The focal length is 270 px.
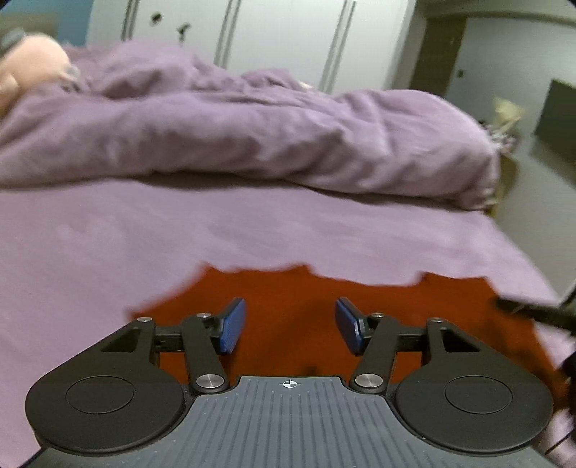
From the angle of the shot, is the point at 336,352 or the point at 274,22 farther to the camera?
the point at 274,22

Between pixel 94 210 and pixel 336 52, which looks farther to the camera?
pixel 336 52

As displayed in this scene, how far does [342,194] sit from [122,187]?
37.9 cm

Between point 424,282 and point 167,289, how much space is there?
0.983ft

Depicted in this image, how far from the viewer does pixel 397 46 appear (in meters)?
1.541

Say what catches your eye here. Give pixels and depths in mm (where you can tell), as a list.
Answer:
- rust-red sweater (288, 288): 253 mm
- bunched purple duvet (252, 137): 397 mm
- pink plush toy (26, 68)
- bed (252, 230): 341 mm

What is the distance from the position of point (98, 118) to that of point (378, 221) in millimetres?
500

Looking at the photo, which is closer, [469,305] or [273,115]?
[469,305]

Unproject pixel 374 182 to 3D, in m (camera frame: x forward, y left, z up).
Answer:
(0.479, -0.158, 0.105)

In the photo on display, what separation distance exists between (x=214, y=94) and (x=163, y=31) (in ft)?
5.625

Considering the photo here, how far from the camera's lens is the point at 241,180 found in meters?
0.452

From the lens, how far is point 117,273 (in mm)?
235

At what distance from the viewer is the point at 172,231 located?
30.7 cm

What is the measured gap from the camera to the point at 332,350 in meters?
0.197

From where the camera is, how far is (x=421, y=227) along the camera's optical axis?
45.2 cm

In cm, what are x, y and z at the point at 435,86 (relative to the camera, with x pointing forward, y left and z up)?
(249.9, -175.4, 182.2)

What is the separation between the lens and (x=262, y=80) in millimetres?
723

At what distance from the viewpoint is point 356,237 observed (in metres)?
0.379
